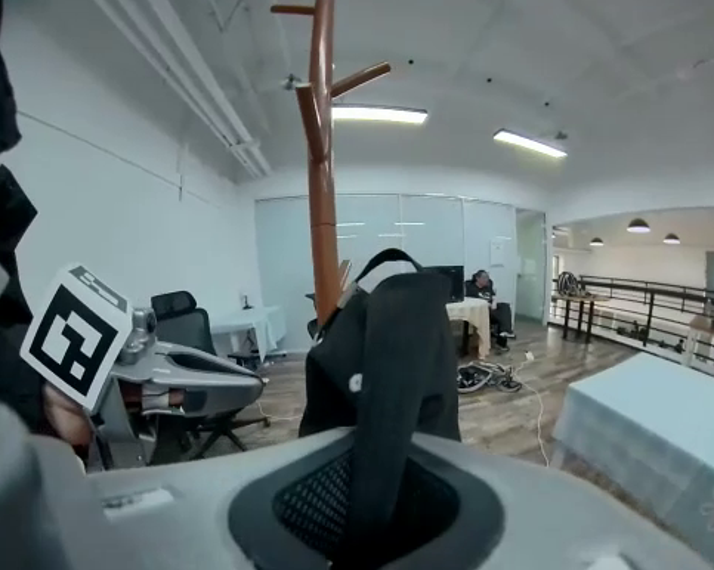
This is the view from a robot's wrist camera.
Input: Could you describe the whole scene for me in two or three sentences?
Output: This is a wide-angle view of a bright indoor room with white walls, a wood-look floor and long ceiling lights. A black bag is in front of a brown stand with peg-like branches, with grey gripper parts in the foreground and a black-and-white square marker at the left. Farther back are an office chair, cloth-covered tables, a seated person and a railing on the right.
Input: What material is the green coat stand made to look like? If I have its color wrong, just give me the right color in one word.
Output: Brown
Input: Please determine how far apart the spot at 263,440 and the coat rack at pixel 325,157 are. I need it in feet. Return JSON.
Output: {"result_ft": 6.2}
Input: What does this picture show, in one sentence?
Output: It shows a gripper's-eye view of a black bag by a brown coat stand in an office-like room with tables, a chair and a person sitting in the background.
